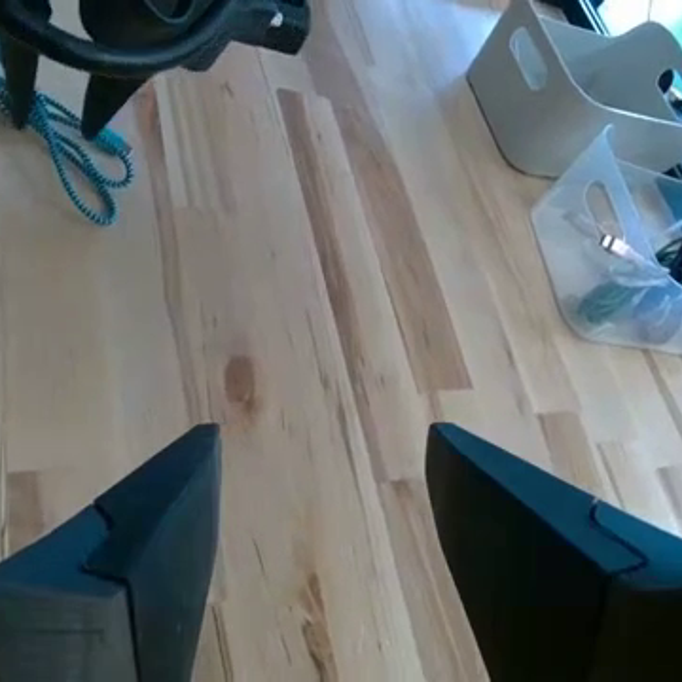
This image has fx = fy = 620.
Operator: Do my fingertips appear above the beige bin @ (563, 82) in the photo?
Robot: No.
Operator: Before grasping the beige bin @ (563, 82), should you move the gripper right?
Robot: Yes.
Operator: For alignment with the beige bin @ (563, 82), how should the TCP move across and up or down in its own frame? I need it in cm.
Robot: Right by 19.9 centimetres, up by 7.6 centimetres.
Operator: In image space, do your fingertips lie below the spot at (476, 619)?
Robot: No.
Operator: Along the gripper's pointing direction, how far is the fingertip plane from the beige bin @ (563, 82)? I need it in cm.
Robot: ~38.7 centimetres.
